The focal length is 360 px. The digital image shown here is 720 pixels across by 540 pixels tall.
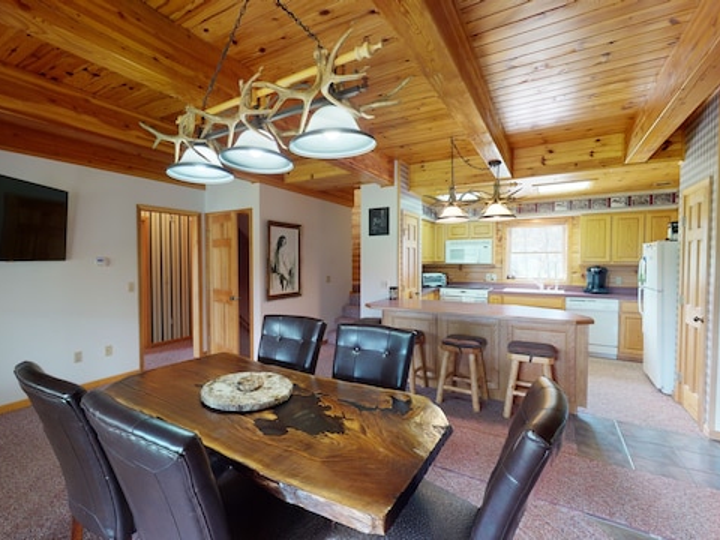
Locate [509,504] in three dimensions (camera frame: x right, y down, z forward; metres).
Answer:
(0.38, 0.61, 0.97)

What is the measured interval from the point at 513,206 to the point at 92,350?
633 cm

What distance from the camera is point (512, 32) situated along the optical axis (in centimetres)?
199

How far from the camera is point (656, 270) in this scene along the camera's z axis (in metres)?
3.97

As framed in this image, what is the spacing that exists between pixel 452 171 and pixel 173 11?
3307mm

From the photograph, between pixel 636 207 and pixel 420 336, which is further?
pixel 636 207

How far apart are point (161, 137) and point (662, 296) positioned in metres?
4.63

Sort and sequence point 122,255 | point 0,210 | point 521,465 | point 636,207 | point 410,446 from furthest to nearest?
point 636,207 > point 122,255 > point 0,210 > point 410,446 > point 521,465

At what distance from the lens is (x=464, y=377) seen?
359 cm

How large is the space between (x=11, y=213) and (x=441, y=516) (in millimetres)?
3779

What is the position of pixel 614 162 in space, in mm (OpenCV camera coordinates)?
(2446, -1047, 3771)

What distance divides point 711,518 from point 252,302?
13.7 ft

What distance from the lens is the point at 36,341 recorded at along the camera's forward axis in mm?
3078

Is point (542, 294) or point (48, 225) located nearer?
point (48, 225)

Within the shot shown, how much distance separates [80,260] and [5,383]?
4.13 feet

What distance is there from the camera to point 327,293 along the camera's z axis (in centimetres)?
584

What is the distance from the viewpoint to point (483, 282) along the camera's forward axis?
6.48 meters

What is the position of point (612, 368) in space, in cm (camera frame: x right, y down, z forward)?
(302, 119, 468)

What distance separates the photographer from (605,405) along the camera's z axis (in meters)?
3.53

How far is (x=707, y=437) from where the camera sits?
296cm

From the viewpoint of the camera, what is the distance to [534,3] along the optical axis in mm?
1779

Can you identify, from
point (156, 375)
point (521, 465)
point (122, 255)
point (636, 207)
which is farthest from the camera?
point (636, 207)

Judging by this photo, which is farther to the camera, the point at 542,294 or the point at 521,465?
the point at 542,294
